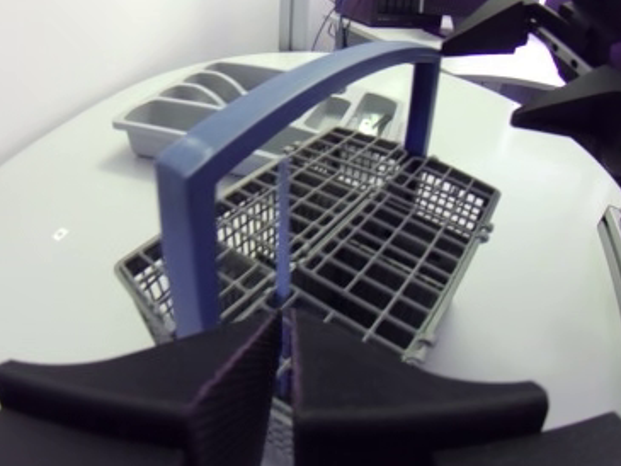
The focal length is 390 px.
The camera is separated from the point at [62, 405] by 38 mm.
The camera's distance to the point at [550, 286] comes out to 348 mm.
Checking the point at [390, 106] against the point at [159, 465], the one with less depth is the point at [159, 465].
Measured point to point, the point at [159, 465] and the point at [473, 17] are 273 mm apart.
